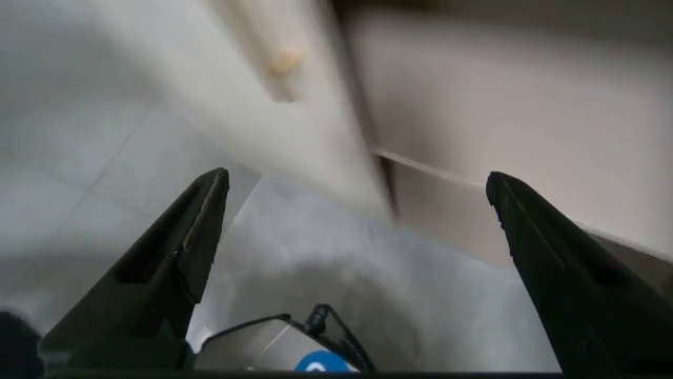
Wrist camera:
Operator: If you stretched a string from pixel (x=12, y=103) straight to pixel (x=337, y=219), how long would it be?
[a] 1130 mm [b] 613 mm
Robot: [b] 613 mm
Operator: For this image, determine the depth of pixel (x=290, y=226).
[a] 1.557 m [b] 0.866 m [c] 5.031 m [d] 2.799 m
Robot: [b] 0.866 m
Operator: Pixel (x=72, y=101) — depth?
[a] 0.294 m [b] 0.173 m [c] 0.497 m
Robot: [c] 0.497 m
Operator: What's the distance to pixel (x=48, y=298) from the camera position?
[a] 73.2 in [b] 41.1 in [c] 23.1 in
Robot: [c] 23.1 in
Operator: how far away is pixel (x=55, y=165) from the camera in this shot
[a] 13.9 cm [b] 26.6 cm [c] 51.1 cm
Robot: [c] 51.1 cm
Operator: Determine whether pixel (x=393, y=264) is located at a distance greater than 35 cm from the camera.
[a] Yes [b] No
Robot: [a] Yes
